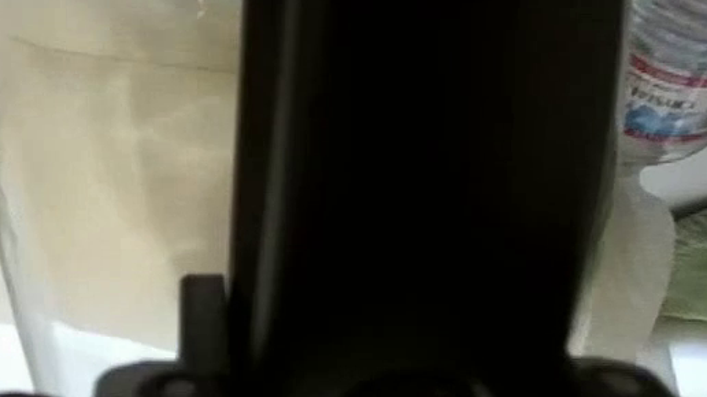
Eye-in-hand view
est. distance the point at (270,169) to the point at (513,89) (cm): 3.1
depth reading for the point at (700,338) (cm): 65.2
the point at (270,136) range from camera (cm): 13.0
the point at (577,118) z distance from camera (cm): 13.4
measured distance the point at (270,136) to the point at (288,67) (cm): 0.9
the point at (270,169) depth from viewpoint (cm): 13.0
